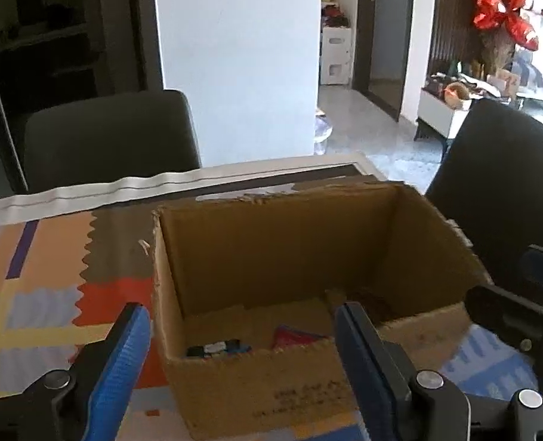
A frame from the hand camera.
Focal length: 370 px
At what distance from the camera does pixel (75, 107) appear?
25.5 inches, roughly.
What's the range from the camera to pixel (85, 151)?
It's about 26.2 inches away.
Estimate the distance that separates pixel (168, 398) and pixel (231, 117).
~47.9 inches
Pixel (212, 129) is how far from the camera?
Maybe 54.7 inches.
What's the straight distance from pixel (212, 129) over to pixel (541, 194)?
45.4 inches or so.
